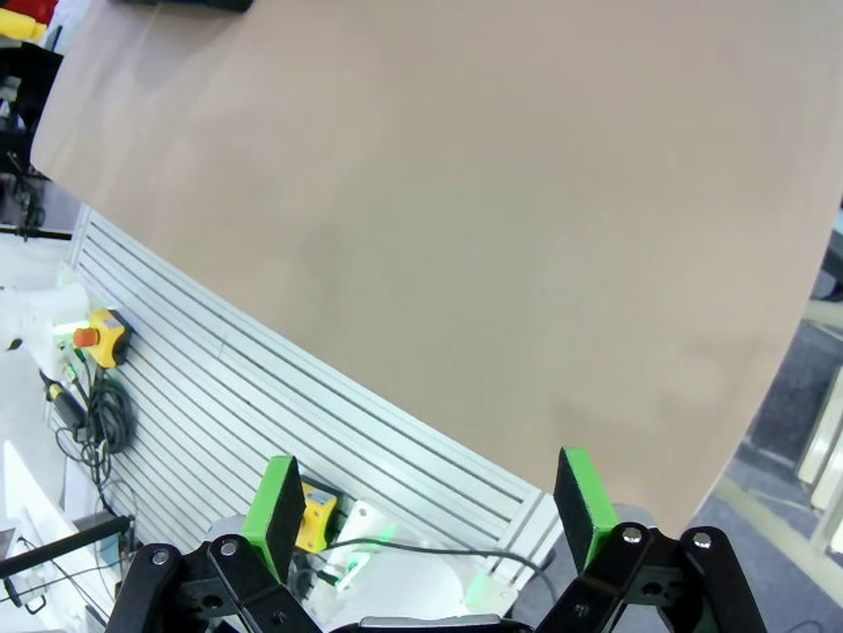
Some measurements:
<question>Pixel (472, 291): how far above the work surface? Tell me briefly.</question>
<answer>Relative to the work surface, the height of pixel (472, 291) is 0.0 centimeters.</answer>
